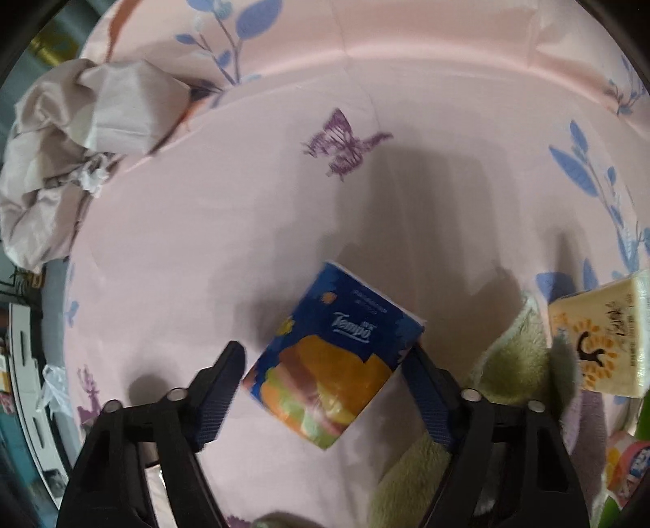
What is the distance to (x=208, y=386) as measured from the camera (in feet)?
0.248

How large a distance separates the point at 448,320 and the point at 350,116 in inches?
5.56

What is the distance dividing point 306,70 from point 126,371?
11.74 inches

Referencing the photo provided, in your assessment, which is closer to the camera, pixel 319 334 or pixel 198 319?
pixel 319 334

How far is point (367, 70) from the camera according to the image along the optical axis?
0.156 meters

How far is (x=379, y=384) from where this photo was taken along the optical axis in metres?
0.090

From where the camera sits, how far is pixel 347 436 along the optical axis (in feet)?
0.355

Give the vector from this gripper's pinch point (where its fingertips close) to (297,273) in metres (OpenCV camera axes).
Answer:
(-0.014, -0.039, 0.000)

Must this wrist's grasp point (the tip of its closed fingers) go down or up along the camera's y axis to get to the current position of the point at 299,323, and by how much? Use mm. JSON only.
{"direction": "up", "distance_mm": 18}

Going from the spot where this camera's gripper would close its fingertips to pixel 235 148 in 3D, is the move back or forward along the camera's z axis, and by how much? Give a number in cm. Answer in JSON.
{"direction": "forward", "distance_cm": 2.8}

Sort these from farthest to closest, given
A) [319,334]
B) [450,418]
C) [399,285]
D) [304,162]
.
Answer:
[304,162], [399,285], [319,334], [450,418]

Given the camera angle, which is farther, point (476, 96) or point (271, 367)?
point (476, 96)

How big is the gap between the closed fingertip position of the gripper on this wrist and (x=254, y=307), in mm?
43

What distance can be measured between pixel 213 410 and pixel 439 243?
125 millimetres

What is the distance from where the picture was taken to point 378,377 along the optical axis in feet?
0.297

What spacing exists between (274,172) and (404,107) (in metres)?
0.102

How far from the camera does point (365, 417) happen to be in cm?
10.9

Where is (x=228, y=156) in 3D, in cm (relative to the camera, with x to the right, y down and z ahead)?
(-6.8, -8.7, 15.6)

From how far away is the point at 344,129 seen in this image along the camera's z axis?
0.142 metres

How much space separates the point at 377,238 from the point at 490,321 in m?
0.073

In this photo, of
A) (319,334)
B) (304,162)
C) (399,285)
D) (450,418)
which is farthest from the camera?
(304,162)

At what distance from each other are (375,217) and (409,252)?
26 millimetres

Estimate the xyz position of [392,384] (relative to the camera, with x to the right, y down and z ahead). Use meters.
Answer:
(0.034, 0.051, 0.110)

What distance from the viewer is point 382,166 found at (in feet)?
0.432

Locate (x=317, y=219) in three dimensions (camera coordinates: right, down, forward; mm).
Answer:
(-3, -32, 133)

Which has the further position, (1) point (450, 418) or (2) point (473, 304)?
(2) point (473, 304)

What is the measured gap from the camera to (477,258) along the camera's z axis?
0.367ft
